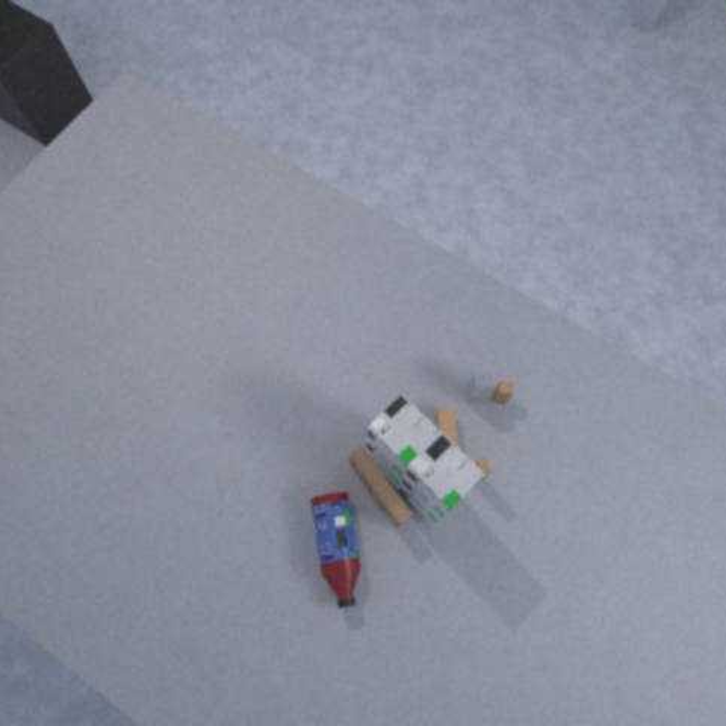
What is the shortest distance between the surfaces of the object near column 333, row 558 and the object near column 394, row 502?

Approx. 3.4cm

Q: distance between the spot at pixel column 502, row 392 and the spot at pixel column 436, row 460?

Approx. 26.7cm

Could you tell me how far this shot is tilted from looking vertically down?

Approx. 20 degrees

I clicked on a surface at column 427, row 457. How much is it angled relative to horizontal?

Approx. 0 degrees

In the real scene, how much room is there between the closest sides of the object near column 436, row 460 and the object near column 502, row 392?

Approx. 17.0cm

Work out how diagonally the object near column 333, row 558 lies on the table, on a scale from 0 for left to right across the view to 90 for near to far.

Approx. 80 degrees

